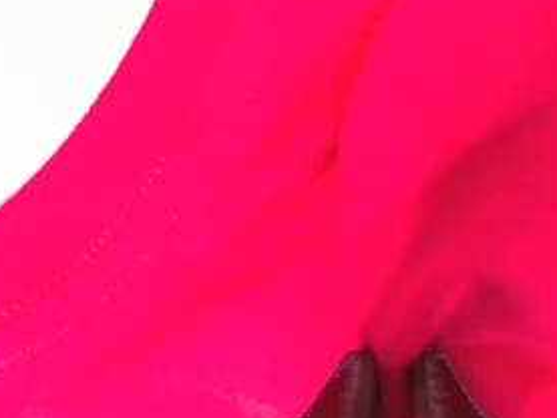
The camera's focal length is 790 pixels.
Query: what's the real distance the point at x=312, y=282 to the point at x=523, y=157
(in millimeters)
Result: 50
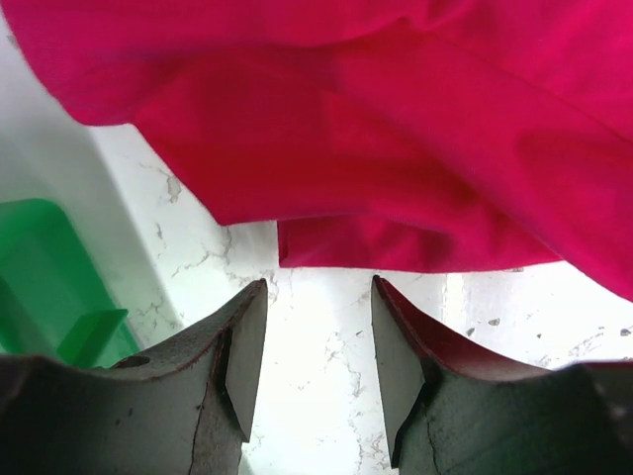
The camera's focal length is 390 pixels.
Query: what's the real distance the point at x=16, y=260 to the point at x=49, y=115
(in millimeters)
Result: 49
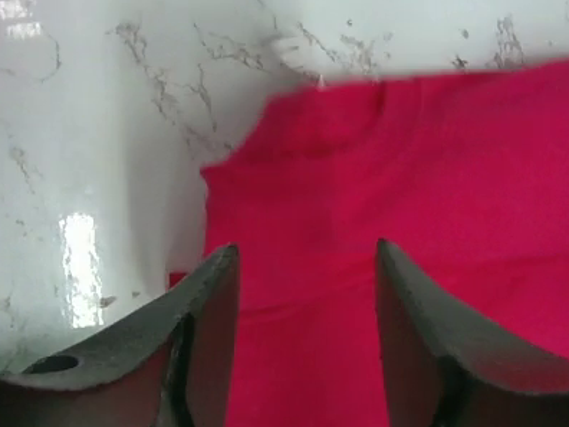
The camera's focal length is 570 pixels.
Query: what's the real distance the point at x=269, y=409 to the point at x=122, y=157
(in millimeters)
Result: 167
